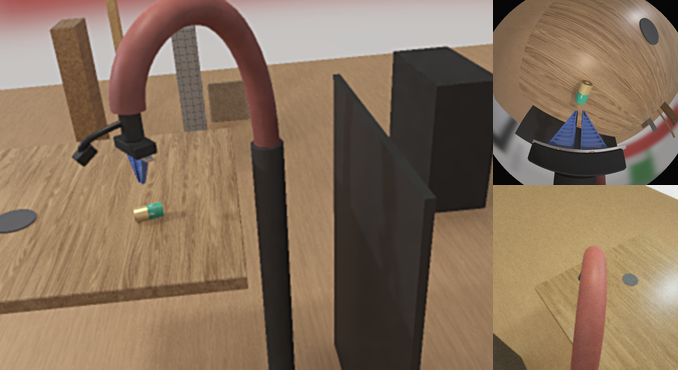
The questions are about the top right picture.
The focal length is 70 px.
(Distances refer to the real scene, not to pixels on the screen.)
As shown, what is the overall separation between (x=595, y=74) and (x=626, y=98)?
5.69 inches

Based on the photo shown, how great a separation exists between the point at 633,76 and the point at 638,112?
0.686 ft

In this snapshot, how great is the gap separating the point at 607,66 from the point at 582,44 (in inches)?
3.40

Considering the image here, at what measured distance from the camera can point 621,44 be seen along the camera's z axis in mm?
130

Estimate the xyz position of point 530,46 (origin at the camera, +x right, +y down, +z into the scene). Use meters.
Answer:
(-0.165, -0.138, 0.125)

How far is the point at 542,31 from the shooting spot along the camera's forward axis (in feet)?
0.354

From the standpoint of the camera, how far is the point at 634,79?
0.181 meters

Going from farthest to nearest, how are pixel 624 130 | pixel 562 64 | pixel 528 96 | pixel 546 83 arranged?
pixel 624 130, pixel 528 96, pixel 546 83, pixel 562 64

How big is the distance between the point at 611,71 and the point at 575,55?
10.3cm

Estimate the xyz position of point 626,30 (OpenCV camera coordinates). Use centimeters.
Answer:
(10.8, -16.5, 10.6)

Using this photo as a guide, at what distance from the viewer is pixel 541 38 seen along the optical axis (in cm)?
11.9

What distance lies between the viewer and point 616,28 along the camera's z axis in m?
0.107

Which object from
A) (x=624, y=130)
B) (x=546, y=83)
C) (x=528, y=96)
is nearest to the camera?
(x=546, y=83)

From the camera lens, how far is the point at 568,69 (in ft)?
0.562

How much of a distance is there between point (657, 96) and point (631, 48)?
0.967ft

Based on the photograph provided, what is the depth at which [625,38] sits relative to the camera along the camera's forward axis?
0.392 feet

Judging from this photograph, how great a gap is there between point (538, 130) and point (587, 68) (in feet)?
1.870

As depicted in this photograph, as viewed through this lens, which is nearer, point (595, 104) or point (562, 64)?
point (562, 64)

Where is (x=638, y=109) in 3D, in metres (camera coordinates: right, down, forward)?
(0.257, 0.083, 0.256)

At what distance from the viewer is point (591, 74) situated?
17.8cm

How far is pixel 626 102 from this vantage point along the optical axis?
0.229 m

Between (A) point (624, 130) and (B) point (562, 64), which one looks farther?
(A) point (624, 130)

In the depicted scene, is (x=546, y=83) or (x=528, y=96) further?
(x=528, y=96)
